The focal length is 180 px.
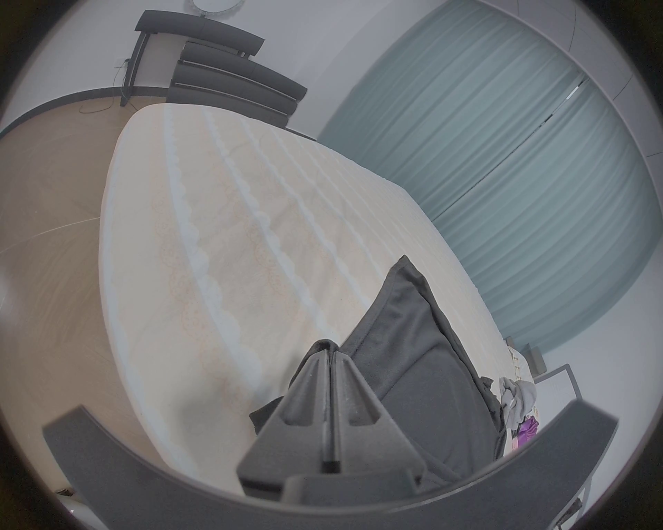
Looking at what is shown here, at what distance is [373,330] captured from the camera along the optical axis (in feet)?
0.618

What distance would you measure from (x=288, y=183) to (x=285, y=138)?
0.679ft

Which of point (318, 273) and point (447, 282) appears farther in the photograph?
point (447, 282)

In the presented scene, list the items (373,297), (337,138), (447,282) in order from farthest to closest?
(337,138)
(447,282)
(373,297)

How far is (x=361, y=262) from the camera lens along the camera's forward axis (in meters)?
0.260

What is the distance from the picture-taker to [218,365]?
9.5 centimetres

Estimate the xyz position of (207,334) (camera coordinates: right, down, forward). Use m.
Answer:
(-0.083, 0.047, 0.101)

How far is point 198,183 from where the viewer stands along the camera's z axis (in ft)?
0.511

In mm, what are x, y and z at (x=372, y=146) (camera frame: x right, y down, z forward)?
(411, -1189, 1569)

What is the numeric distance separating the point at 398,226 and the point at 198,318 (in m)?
0.497

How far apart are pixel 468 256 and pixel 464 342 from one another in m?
1.263

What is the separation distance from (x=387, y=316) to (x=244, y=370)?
17.3cm

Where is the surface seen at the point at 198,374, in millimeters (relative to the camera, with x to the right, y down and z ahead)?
(-82, 68, 85)

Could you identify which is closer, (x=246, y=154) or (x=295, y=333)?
(x=295, y=333)

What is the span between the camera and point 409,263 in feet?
1.097

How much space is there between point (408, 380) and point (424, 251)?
449mm

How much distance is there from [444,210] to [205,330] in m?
1.682

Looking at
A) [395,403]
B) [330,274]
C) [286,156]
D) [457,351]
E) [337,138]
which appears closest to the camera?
[395,403]

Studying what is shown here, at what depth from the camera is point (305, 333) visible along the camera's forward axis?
0.147 meters

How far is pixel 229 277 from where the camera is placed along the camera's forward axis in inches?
5.19

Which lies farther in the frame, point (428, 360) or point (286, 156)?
point (286, 156)

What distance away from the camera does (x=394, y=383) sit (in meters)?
0.153

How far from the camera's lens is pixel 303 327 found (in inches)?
5.83
